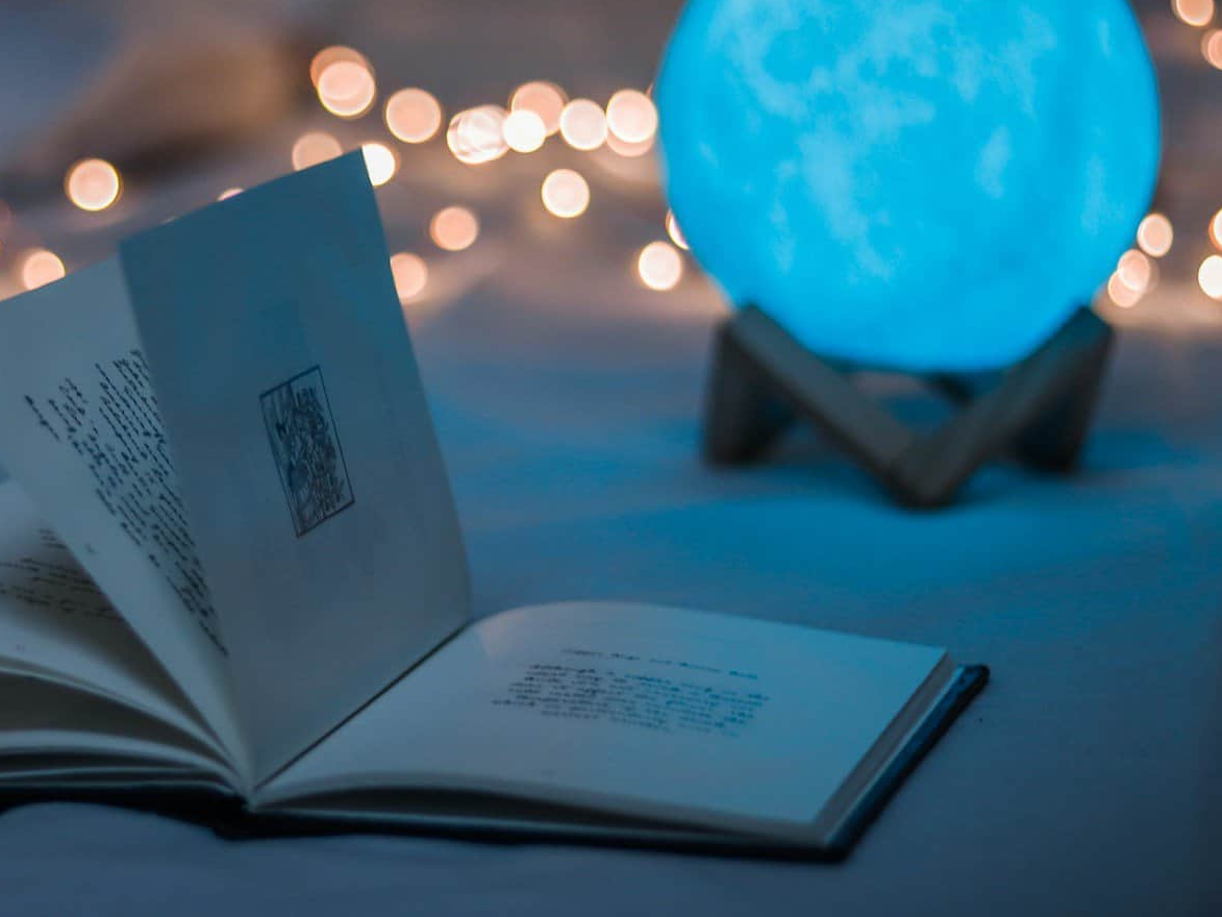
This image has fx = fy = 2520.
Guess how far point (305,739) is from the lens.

50.9 centimeters or so.

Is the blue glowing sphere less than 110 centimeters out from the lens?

yes

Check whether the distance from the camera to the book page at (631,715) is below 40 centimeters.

no

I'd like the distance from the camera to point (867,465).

It's 70.6 centimeters away.

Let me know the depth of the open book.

Estimated at 52.1 centimeters.

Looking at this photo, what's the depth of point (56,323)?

53.4 centimeters.

